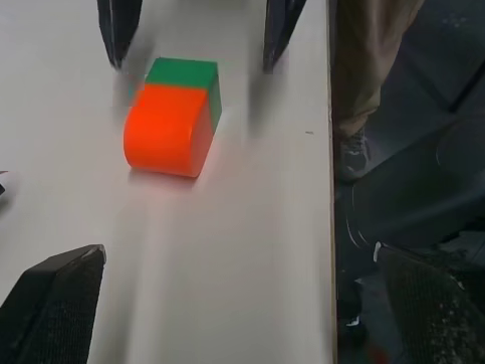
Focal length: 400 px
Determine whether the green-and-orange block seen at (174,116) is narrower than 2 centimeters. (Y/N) N
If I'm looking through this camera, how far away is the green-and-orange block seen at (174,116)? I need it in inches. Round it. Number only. 7
